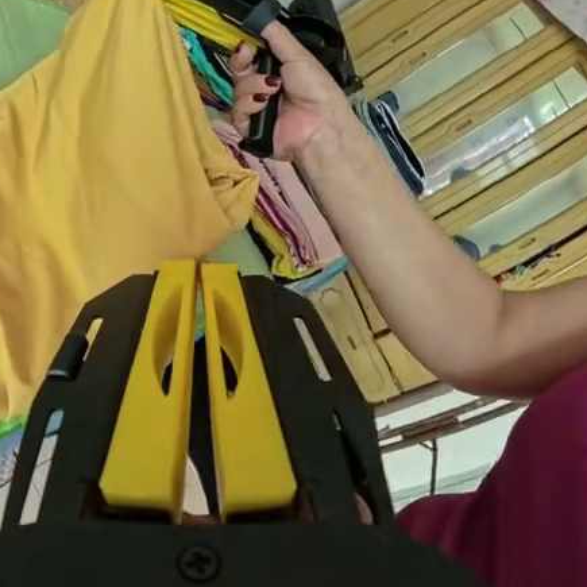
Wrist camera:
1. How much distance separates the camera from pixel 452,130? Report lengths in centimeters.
~190.7 centimeters
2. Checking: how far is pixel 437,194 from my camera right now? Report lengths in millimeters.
~2019 millimeters
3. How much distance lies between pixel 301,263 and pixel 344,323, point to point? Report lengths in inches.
~58.2 inches
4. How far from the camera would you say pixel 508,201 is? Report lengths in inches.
~74.6 inches
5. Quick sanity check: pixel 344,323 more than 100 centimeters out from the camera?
yes
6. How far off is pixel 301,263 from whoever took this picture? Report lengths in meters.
~0.938 meters
